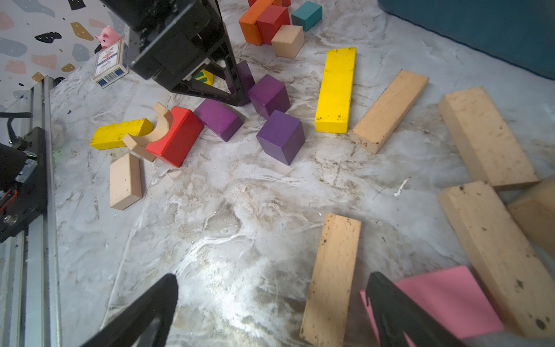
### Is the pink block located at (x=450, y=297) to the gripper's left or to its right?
right

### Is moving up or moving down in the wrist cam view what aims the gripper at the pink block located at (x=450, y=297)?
down

